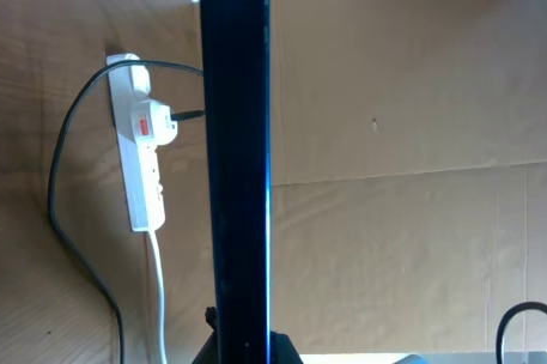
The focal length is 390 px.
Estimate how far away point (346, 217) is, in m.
0.88
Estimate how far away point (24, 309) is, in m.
0.29
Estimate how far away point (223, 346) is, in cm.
7.0
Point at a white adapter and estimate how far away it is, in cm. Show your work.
Pixel: (146, 126)
Edges: (137, 66), (161, 224)
Size in pixels = sqrt((161 - 137)**2 + (224 - 66)**2) = 160 px
Real size ~ 19.1 cm
Depth = focal length * real size / size in pixels = 390 * 19.1 / 160 = 46.6 cm
